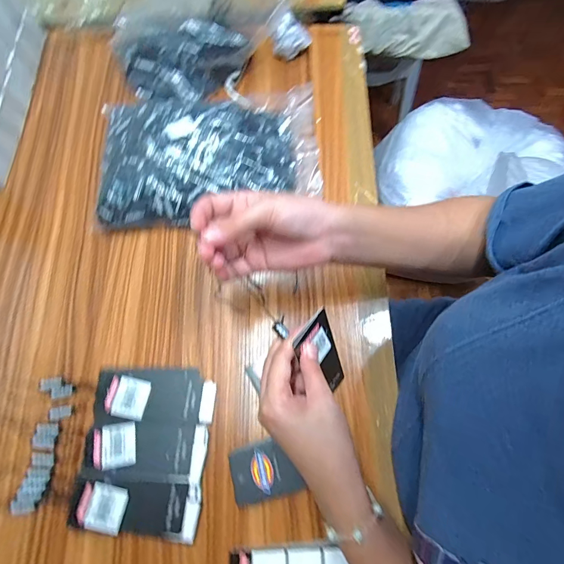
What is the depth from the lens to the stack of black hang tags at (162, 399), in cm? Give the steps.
Opposite edges: (95, 395), (215, 396)
True size parallel to the image plane ~ 13.0 cm
Size in the image = sqrt((215 - 95)**2 + (396 - 395)**2) = 120 px
Focal length ~ 340 px
Distance from the camera = focal length * true size / size in the image = 340 * 13.0 / 120 = 36.8 cm
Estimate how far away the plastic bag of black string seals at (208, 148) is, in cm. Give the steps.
Opposite edges: (100, 170), (318, 149)
True size parallel to the image plane ~ 27.5 cm
Size in the image = sqrt((318 - 100)**2 + (170 - 149)**2) = 219 px
Distance from the camera = focal length * true size / size in the image = 340 * 27.5 / 219 = 42.7 cm
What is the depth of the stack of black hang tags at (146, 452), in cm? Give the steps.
Opposite edges: (85, 446), (207, 454)
True size parallel to the image plane ~ 12.5 cm
Size in the image = sqrt((207 - 85)**2 + (454 - 446)**2) = 122 px
Distance from the camera = focal length * true size / size in the image = 340 * 12.5 / 122 = 34.8 cm
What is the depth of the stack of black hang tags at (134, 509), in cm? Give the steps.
Opposite edges: (70, 500), (199, 516)
True size parallel to the image plane ~ 12.8 cm
Size in the image = sqrt((199 - 70)**2 + (516 - 500)**2) = 130 px
Distance from the camera = focal length * true size / size in the image = 340 * 12.8 / 130 = 33.5 cm
